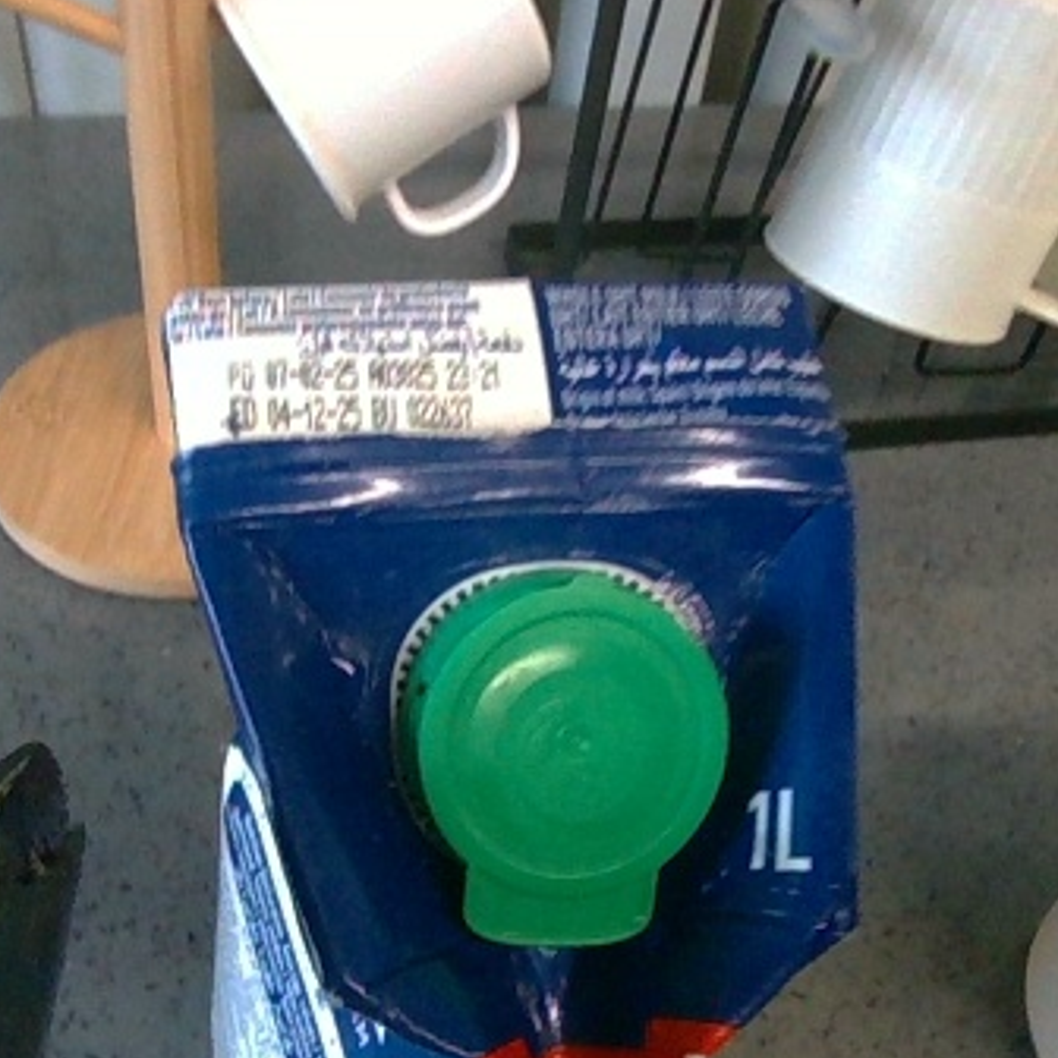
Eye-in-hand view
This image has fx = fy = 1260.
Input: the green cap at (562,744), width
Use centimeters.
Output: Approximately 2.9 centimeters.
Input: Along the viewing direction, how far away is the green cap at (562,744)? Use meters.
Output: 0.111 meters.
